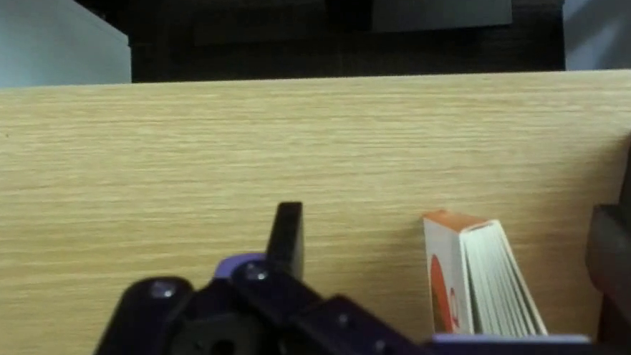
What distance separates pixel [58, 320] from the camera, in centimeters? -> 28.6 centimetres
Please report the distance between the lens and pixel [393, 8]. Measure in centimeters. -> 104.4 centimetres
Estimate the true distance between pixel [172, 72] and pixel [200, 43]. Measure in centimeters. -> 9.5 centimetres
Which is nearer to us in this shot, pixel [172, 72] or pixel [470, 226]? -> pixel [470, 226]
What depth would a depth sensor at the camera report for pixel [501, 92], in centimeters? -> 26.4 centimetres
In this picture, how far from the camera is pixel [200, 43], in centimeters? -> 109.9 centimetres
